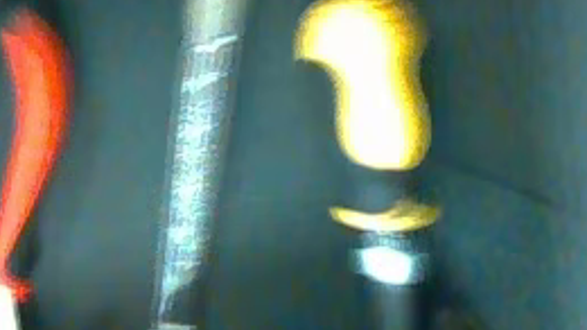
please estimate depth for the spot at pixel (253, 227)
Measure in inches. about 9 inches
Say how far the spot at pixel (102, 308) is from the pliers located at (28, 145). Measure in inches. about 2 inches
what is distance between the spot at pixel (181, 134) and the spot at pixel (346, 39)
Measure in inches. about 2 inches
How long would a straight line from the spot at pixel (25, 71) to the spot at pixel (472, 227) be? Measure in inches. about 5 inches
distance camera the spot at pixel (346, 39)
Measure in inches. about 8 inches
Quick sanity check: the pliers located at (28, 145) more than 20 inches out from the camera? Answer yes or no. no
I want to know how far the spot at pixel (102, 308) is from the camera. Measure in inches. about 9 inches
